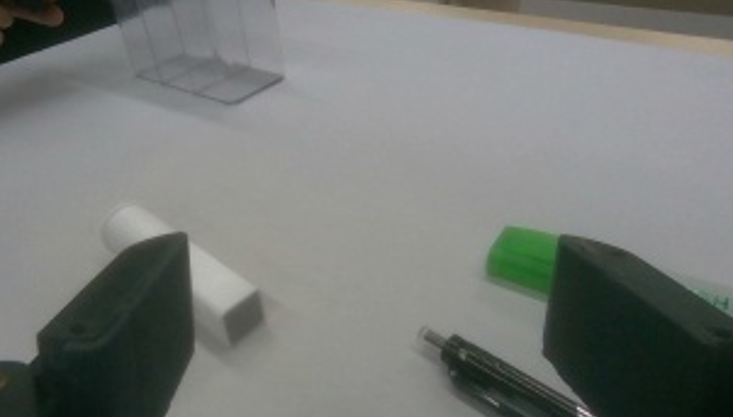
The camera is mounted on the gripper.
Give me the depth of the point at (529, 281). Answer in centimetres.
Looks like 21.6 centimetres.

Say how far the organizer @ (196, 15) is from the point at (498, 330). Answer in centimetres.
28.3 centimetres

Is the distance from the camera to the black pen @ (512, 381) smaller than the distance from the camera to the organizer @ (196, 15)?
Yes

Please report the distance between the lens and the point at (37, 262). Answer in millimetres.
The point at (37, 262) sits about 246 millimetres away.

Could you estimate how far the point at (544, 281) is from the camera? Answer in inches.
It's roughly 8.4 inches from the lens.

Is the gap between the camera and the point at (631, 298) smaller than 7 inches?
Yes

